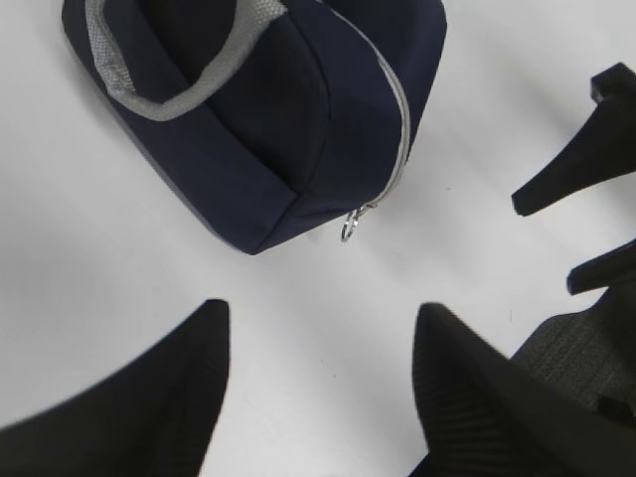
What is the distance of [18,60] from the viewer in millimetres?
399

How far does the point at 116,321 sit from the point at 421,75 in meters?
0.275

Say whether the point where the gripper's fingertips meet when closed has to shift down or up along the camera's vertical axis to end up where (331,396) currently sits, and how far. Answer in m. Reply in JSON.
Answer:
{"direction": "down", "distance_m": 0.100}

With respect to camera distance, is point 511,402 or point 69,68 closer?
point 511,402

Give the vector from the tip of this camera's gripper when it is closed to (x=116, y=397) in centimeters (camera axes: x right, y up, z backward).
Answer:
(-3.2, 0.9, 4.7)

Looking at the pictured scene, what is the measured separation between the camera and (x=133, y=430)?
6.3 centimetres

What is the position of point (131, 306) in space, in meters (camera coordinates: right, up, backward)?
(-0.140, -0.063, -0.369)

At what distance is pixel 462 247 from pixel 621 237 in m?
0.166

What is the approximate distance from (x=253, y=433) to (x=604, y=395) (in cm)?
30.3

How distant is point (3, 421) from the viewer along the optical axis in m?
0.337

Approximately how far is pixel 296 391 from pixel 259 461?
0.055 m

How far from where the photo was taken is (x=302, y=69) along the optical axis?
0.214 meters

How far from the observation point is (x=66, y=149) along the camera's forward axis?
0.388 metres

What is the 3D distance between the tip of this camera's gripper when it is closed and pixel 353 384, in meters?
0.284

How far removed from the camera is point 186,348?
9.0 cm

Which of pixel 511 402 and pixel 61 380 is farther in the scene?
pixel 61 380

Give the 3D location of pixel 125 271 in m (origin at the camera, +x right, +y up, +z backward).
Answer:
(-0.146, -0.038, -0.374)

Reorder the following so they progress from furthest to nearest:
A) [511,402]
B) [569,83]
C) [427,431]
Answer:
[569,83] > [427,431] > [511,402]

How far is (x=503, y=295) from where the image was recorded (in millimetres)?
434

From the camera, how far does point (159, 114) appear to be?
26.9 cm

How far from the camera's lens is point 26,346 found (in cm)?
35.1

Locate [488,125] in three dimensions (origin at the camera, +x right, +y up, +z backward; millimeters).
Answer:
(166, 94, -479)

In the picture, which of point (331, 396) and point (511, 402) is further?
point (331, 396)

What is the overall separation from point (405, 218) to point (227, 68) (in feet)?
0.806

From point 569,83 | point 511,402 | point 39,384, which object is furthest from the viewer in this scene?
point 569,83

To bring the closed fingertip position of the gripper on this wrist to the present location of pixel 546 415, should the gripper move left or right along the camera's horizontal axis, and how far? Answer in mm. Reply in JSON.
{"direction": "right", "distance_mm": 31}

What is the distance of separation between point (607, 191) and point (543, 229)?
88 mm
